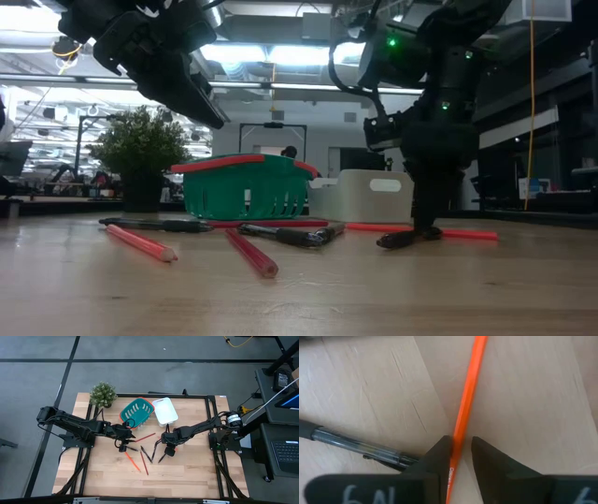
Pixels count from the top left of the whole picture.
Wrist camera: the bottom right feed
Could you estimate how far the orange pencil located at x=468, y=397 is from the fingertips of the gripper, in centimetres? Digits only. 3.5
